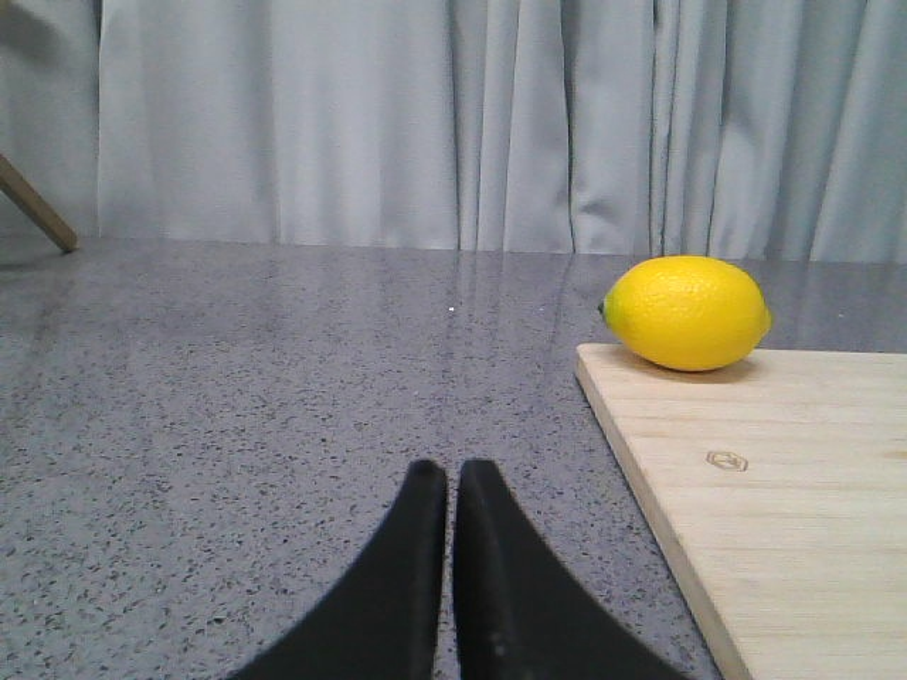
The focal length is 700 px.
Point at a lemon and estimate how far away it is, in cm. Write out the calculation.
Pixel: (689, 312)
Edge pixels: (603, 313), (770, 313)
Span in pixels = 770 - 603 = 167 px
Real span ~ 8.9 cm
Depth = focal length * real span / span in pixels = 700 * 8.9 / 167 = 37.3 cm
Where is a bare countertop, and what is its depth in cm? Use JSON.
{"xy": [284, 398], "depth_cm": 38.6}
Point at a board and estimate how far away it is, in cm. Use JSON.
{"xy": [765, 480], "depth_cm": 29.3}
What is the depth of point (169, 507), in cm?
28.8
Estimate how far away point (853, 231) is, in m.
0.75
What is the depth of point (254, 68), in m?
0.67
